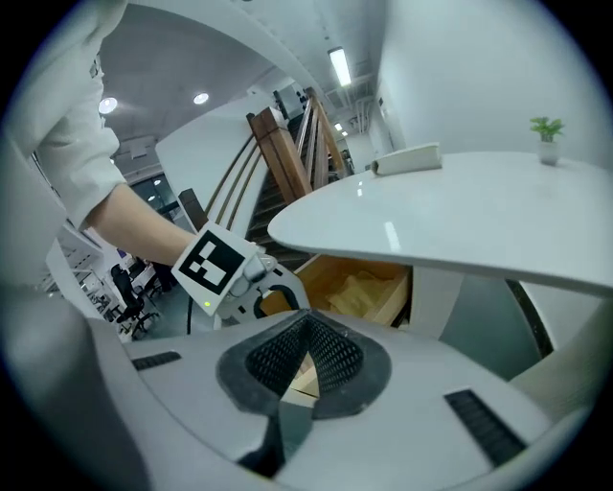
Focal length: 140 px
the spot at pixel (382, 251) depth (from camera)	3.9 inches.
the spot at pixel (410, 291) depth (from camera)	8.7 inches.
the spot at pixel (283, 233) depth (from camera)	9.1 inches.
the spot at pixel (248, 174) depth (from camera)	96.4 inches.
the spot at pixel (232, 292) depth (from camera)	6.1 inches.
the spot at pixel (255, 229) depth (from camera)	82.7 inches.
